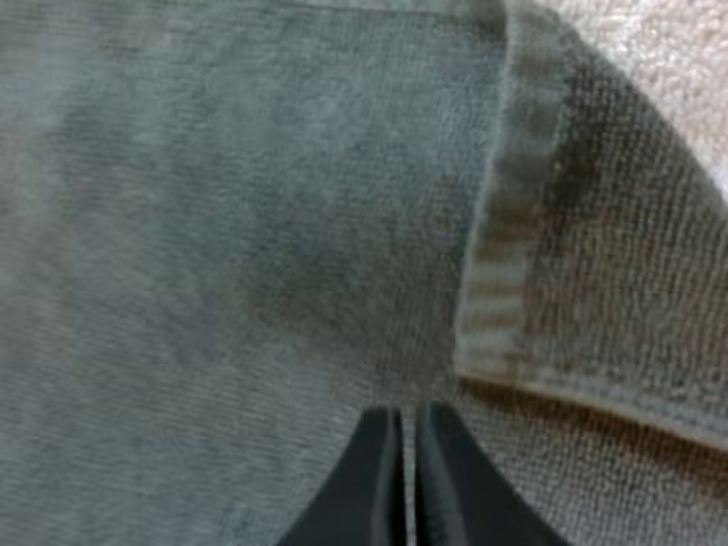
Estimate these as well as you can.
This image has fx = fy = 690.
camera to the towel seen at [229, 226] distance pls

Relative to the camera, the towel seen at [229, 226] sits at a depth of 19.4 cm.

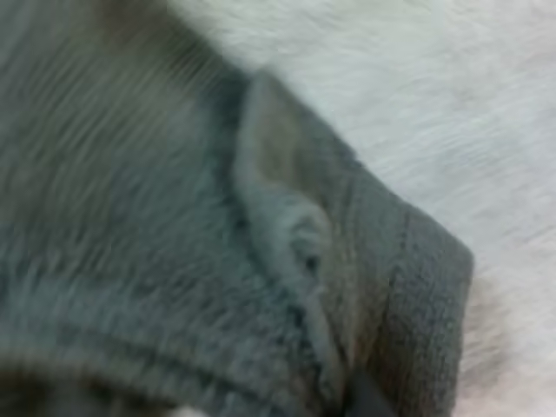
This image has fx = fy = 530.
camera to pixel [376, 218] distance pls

Relative to the camera, pixel [376, 218] sits at a depth of 13.9 cm.

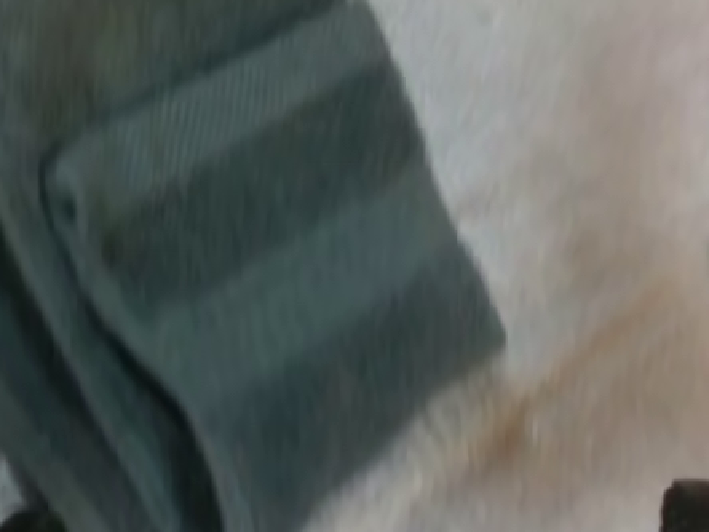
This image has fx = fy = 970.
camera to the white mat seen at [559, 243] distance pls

Relative to the camera, the white mat seen at [559, 243] sits at a depth of 34.4 cm.

